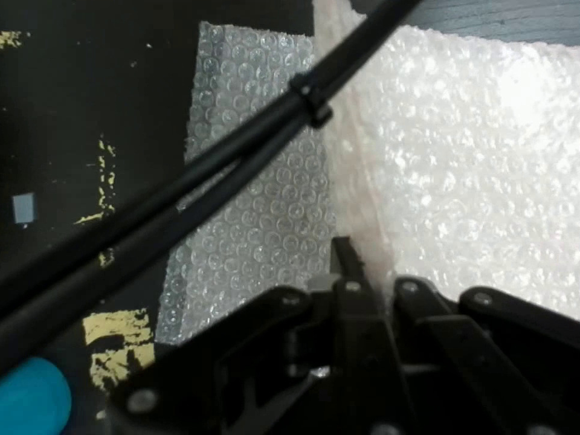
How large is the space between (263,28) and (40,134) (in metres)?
0.175

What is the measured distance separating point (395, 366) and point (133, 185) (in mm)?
256

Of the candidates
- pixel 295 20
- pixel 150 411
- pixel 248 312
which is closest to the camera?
pixel 150 411

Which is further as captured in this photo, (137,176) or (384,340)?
(137,176)

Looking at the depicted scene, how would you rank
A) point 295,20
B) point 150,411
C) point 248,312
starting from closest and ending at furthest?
point 150,411
point 248,312
point 295,20

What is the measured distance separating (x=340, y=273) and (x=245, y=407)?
0.183 ft

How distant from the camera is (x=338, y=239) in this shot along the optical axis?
168mm

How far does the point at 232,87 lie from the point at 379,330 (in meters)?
0.230

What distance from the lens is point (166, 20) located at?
0.303m

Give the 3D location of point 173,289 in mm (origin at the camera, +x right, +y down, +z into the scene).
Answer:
(-79, 49, 297)

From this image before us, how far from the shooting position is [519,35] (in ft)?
0.917

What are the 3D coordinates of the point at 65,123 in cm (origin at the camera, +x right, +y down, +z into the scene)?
(-16.0, -6.7, 30.9)

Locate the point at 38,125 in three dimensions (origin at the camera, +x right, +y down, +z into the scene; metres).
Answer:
(-0.181, -0.066, 0.311)

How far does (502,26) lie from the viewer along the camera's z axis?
0.920 feet

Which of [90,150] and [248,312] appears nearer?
[248,312]

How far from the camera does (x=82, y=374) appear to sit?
0.997 feet

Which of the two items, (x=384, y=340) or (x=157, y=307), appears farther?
(x=157, y=307)

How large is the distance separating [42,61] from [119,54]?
5.9 centimetres

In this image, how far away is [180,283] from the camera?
0.970ft

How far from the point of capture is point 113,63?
30.6 centimetres

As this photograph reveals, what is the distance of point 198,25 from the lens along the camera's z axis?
301 millimetres

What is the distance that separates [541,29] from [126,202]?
28.8cm

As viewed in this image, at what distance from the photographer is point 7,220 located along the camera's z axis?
312mm
